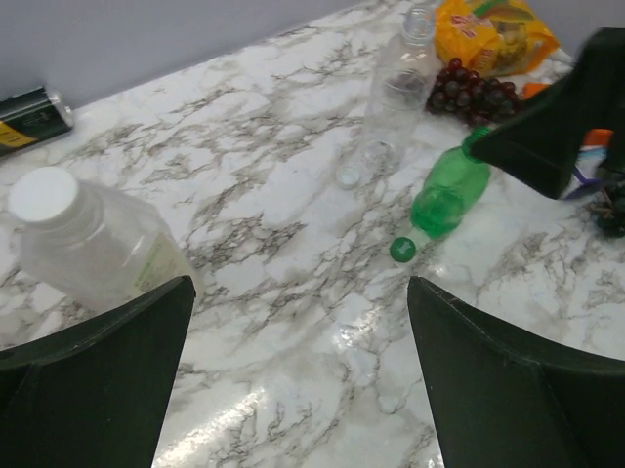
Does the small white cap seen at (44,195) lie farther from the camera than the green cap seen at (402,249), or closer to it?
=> Closer
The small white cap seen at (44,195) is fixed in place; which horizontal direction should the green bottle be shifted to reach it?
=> Left
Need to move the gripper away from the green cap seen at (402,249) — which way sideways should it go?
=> Left
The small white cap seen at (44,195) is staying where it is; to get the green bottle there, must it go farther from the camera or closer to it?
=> Closer
